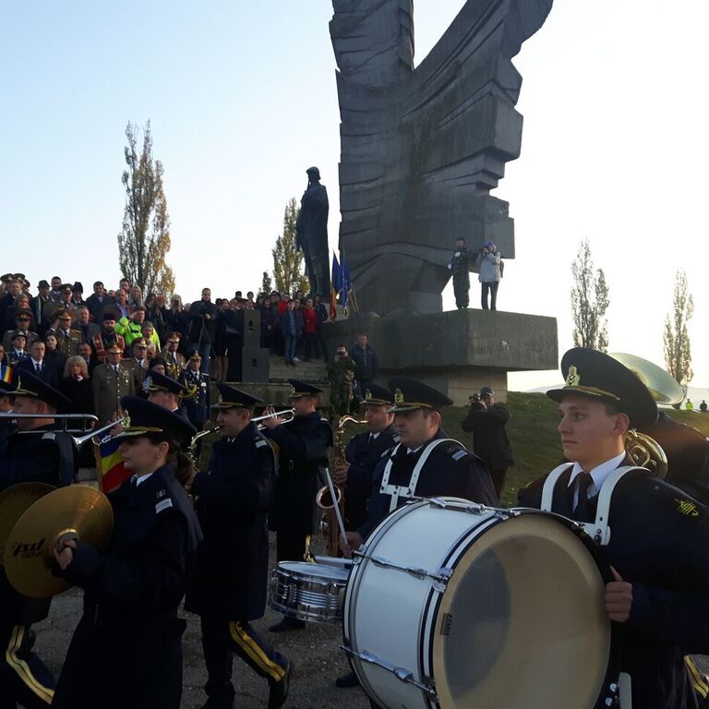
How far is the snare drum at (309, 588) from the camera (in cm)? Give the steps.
Opposite edges: (270, 591), (345, 591)
Actual span ≈ 30.6 cm
Span in pixels = 345 − 270 = 75 px
Focal length ≈ 760 px
Distance = focal length × actual span / span in pixels = 760 × 30.6 / 75 = 310.1 cm
